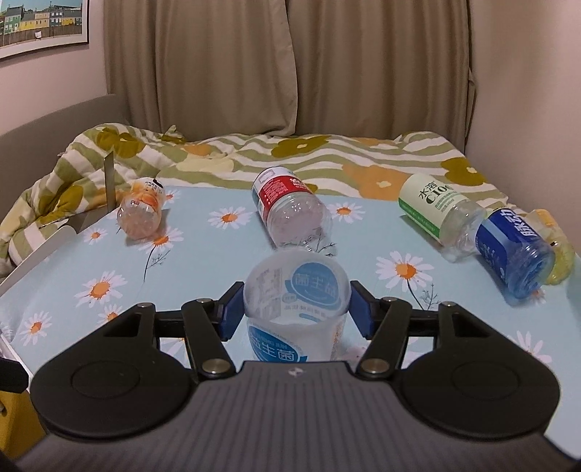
which one is more distant the surface at (428,119) or the surface at (294,39) The surface at (428,119).
How much more remote from the camera is the surface at (213,139) than the surface at (348,256), in cm? ~100.1 cm.
What depth does the camera see the surface at (408,72) at, in cm? ~120.6 cm.
